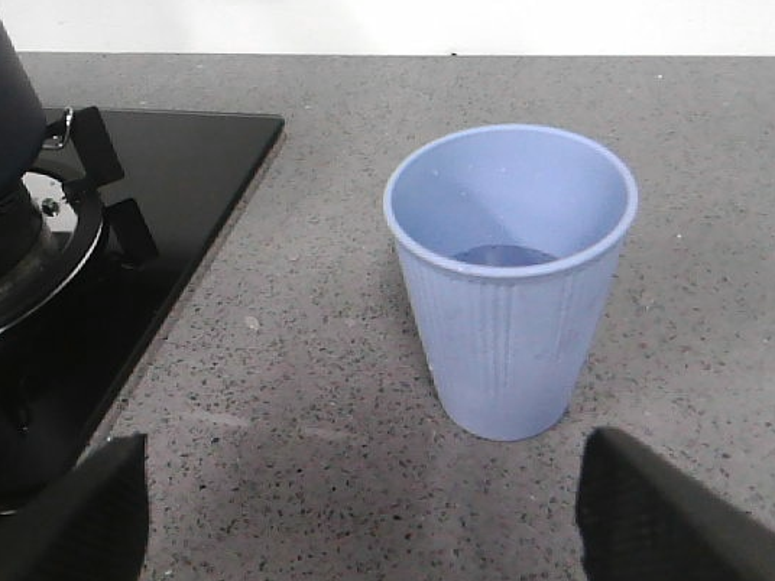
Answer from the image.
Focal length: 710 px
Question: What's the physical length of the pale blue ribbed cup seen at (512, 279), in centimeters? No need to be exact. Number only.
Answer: 12

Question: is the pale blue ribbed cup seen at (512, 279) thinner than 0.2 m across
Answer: yes

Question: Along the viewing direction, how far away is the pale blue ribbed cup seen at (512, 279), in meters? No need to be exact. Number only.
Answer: 0.21

